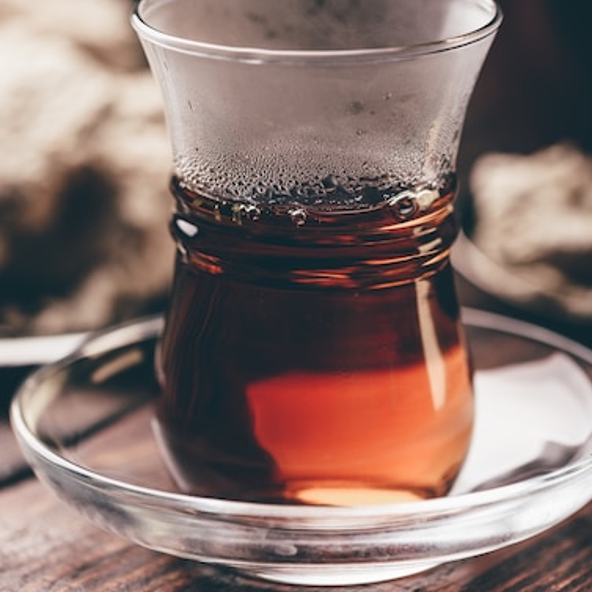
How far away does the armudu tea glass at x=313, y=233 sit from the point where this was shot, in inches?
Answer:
14.9 in.
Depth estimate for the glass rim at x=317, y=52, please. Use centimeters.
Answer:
36.3 cm.
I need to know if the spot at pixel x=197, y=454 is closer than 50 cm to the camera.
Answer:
Yes.
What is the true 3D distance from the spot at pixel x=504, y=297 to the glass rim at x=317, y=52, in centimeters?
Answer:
16.3 cm.
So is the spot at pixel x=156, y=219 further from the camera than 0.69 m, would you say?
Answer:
No.
